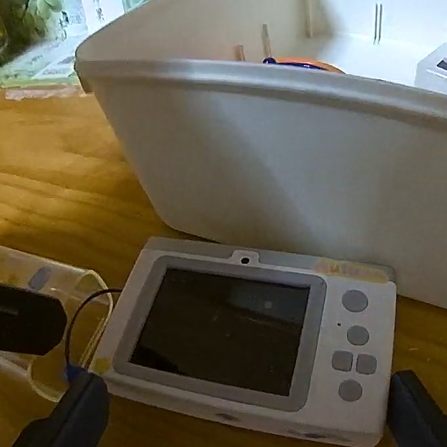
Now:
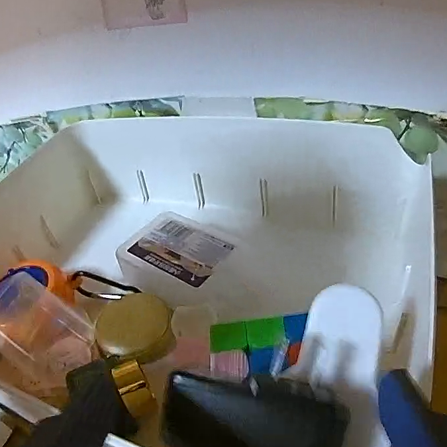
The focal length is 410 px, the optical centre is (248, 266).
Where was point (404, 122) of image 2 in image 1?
out of view
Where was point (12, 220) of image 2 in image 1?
[238, 14]
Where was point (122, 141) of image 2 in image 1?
out of view
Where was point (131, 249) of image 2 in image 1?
[441, 66]
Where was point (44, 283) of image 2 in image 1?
hidden
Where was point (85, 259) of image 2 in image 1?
hidden
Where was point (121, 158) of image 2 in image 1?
out of view
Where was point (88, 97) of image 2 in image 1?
out of view
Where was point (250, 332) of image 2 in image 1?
out of view
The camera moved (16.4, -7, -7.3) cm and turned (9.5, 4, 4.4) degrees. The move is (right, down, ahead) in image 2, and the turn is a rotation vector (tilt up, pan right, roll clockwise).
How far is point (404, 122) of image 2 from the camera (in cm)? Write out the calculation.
Match in image 1: out of view, so can't triangulate
Estimated depth ~ 25.3 cm
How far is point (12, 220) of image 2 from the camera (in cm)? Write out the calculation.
Match in image 1: (238, 14)
Lens distortion: too large to triangulate
Estimated depth ~ 29.6 cm
